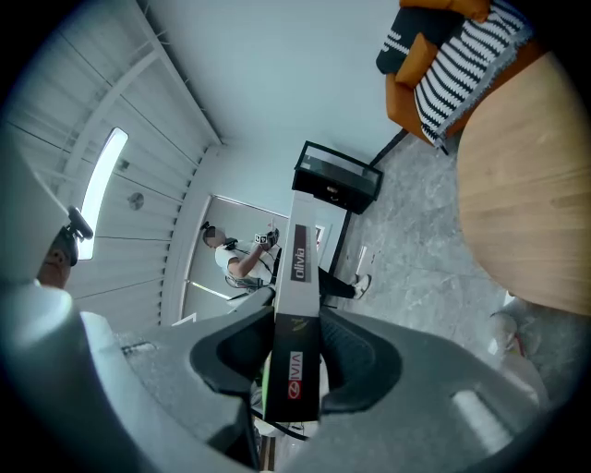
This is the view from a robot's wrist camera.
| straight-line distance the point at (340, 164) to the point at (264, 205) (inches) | 53.6 |
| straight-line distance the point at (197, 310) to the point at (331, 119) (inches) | 151.4 |
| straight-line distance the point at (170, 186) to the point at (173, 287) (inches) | 73.0 |
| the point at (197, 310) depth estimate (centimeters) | 229.2 |
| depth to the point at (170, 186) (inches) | 67.1 |
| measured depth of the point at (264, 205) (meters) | 2.315 |
